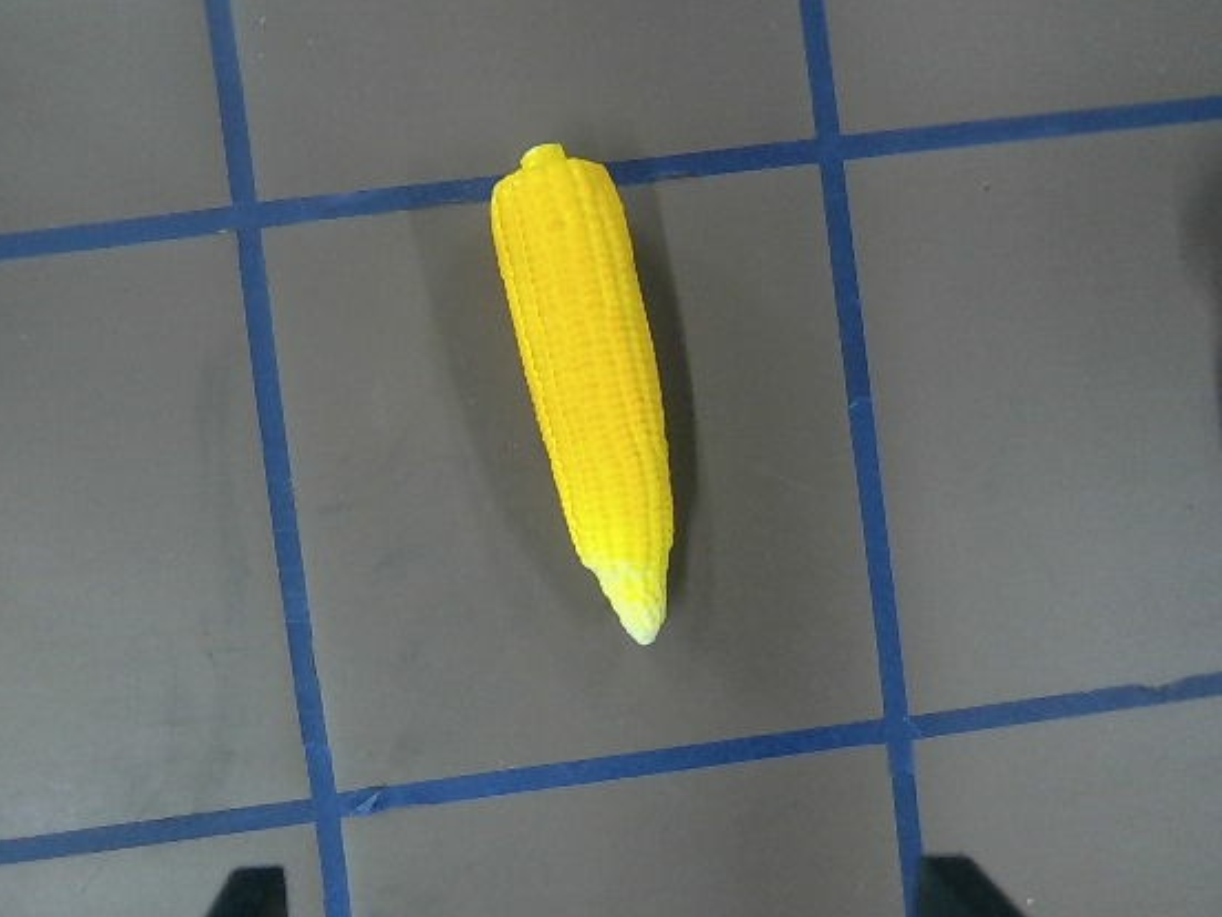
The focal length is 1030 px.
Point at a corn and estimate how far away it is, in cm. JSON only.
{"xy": [561, 222], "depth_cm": 35.8}
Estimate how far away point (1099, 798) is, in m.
0.427
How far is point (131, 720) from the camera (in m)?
0.407
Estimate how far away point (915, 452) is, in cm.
41.6
